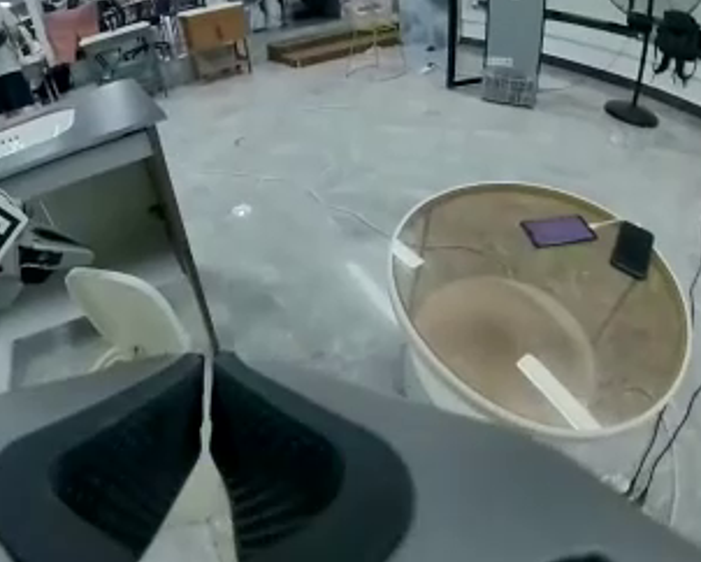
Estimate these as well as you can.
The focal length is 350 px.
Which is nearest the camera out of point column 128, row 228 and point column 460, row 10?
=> Should be point column 128, row 228.
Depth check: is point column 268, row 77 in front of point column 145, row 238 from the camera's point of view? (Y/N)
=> N.
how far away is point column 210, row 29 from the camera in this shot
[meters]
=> It's roughly 2.66 m from the lens.
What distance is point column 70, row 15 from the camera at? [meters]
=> Around 2.05 m.
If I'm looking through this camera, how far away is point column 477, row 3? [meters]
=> I'd estimate 2.22 m.
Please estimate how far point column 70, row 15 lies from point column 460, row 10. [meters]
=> I get 3.71 m.
